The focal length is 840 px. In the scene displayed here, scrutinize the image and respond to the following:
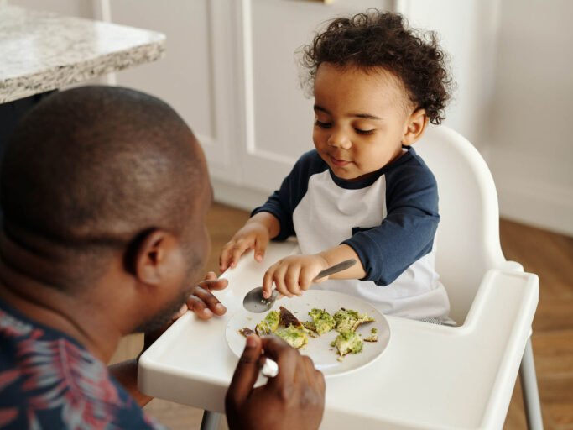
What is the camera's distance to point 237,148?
9.80 ft

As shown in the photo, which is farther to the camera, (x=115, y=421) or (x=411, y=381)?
(x=411, y=381)

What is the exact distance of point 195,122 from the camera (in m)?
3.04

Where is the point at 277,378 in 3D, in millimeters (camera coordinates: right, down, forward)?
(-10, 175, 903)

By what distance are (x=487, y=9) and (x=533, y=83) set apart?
30 centimetres

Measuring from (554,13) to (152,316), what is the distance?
7.29 feet

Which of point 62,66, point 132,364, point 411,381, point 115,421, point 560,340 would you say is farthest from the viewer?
point 560,340

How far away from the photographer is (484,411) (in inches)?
37.9

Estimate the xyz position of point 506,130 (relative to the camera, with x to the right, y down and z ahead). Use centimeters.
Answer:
(77, -30, 295)

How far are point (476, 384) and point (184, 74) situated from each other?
218cm

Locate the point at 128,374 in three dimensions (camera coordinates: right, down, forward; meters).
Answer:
(-0.23, 0.23, 1.23)

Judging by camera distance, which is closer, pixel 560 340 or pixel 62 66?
pixel 62 66

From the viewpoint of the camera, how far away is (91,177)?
729 mm

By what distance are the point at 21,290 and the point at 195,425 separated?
123 centimetres

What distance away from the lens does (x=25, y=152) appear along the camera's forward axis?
75 cm

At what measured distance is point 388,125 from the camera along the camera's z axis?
130 centimetres

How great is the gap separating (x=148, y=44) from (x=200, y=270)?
110 centimetres

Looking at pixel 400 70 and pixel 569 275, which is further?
pixel 569 275

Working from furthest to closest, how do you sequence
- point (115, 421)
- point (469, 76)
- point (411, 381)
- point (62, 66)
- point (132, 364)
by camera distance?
point (469, 76)
point (62, 66)
point (132, 364)
point (411, 381)
point (115, 421)

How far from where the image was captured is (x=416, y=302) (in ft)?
4.34

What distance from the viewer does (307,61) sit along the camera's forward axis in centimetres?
155

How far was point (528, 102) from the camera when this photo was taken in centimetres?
287

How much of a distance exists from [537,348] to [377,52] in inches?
48.5
